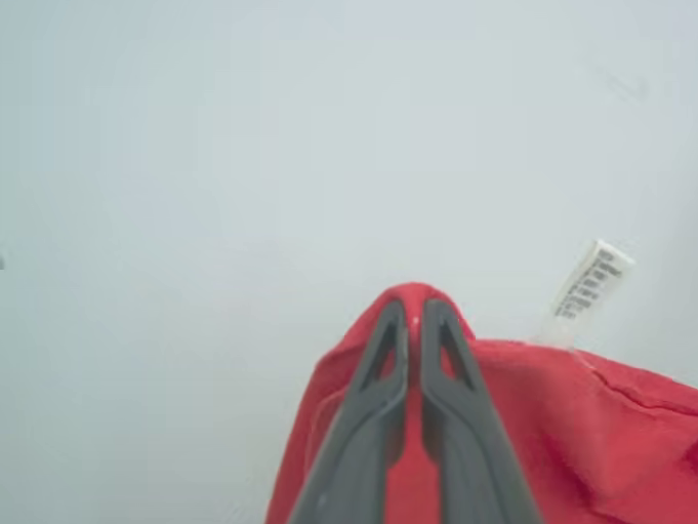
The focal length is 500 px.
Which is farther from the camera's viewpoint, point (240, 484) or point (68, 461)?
point (240, 484)

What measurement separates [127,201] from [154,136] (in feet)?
0.147

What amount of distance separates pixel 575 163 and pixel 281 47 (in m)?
0.252

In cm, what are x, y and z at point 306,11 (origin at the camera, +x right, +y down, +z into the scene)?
(-2.8, -17.3, 34.7)

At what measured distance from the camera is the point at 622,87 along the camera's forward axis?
1.275 ft

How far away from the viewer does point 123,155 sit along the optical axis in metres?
0.309

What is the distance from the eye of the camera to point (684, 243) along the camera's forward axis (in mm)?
506

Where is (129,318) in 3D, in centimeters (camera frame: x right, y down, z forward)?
(-13.0, 3.4, 31.4)

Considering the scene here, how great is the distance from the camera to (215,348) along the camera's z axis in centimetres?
34.4

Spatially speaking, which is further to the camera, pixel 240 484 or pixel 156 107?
pixel 240 484

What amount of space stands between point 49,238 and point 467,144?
280 mm

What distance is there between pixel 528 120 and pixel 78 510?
435 millimetres

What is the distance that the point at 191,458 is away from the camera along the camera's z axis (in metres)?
0.381

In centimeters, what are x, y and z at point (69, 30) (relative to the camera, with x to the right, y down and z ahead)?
(-17.4, -14.6, 32.8)

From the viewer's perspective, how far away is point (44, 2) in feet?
1.055

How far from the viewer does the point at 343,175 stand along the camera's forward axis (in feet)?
1.113

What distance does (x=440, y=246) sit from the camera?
15.11 inches

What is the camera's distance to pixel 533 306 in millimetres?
457

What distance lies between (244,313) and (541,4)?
0.321 metres

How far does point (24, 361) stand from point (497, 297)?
0.344 m

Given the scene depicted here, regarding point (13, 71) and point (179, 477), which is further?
point (179, 477)
